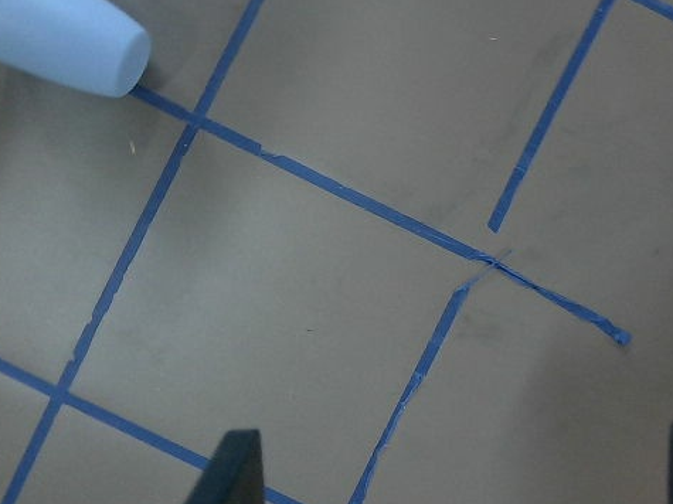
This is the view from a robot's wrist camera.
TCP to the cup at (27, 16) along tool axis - 29.0 cm
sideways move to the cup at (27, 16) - left: 27.1 cm
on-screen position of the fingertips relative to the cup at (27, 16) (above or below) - below
